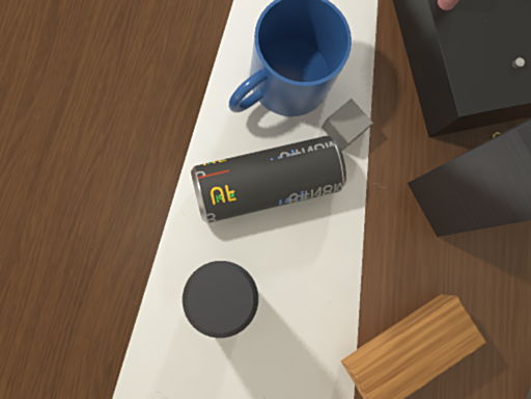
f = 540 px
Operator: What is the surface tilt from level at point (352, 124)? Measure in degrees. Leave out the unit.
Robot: 0
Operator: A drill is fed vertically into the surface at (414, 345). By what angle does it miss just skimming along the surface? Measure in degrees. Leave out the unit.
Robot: 90
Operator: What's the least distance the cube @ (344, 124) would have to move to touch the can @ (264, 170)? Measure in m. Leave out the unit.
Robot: 0.008
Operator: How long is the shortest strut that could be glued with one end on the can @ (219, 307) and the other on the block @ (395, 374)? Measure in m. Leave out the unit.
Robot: 0.100
